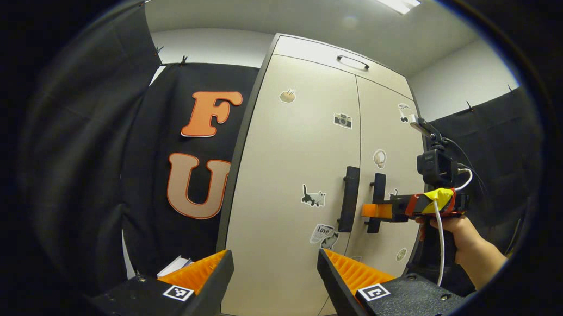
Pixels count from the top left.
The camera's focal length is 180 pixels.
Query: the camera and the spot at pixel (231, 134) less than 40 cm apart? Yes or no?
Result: no
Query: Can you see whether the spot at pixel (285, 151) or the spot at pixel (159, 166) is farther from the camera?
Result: spot at pixel (159, 166)
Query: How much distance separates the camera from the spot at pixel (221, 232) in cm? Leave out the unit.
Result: 29.6
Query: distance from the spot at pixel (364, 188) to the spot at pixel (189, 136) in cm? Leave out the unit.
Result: 77.1
